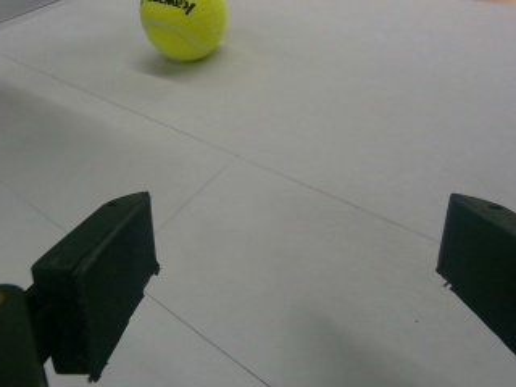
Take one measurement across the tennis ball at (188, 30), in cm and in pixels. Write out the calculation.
True span ~ 6.1 cm
Opposite edges: (144, 30), (224, 30)
Apparent span = 224 - 144 = 80 px
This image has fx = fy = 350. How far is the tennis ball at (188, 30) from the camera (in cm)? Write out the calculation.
Depth = focal length * true span / apparent span = 350 * 6.1 / 80 = 26.7 cm
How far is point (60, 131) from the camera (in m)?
0.241
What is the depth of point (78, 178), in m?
0.208
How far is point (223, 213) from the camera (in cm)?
18.2
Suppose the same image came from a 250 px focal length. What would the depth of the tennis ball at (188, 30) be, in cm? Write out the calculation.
Depth = focal length * true span / apparent span = 250 * 6.1 / 80 = 19.1 cm
